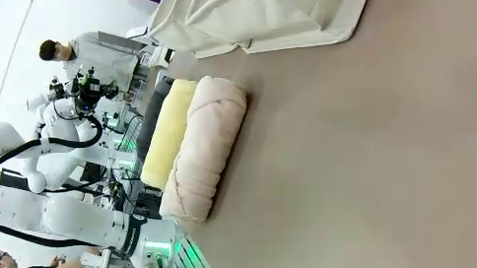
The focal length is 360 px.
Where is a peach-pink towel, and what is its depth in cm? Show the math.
Position in the image: (203, 147)
Edges: (180, 147), (226, 163)
Span in pixels = sqrt((226 - 180)^2 + (163 - 147)^2) = 49 px
Physical span ≈ 7.0 cm
Distance = focal length * physical span / span in pixels = 360 * 7.0 / 49 = 51.4 cm
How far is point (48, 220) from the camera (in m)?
0.86
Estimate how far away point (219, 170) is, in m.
0.51
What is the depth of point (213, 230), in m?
0.51
